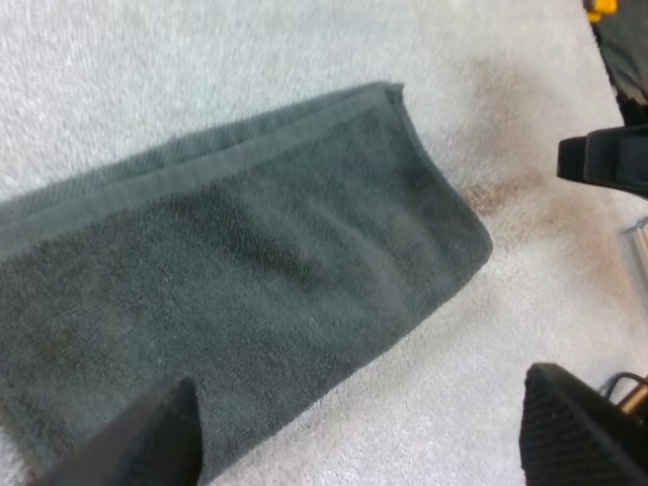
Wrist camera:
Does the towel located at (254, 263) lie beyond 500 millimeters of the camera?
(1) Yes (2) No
(2) No
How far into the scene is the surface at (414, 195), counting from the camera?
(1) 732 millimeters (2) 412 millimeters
(2) 412 millimeters
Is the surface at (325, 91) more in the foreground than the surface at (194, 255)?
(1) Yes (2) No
(2) No
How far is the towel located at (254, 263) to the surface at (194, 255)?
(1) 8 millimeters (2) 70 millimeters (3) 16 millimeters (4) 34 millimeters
(4) 34 millimeters
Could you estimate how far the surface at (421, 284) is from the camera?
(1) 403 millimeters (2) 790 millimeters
(1) 403 millimeters
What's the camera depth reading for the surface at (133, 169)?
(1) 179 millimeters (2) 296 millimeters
(2) 296 millimeters
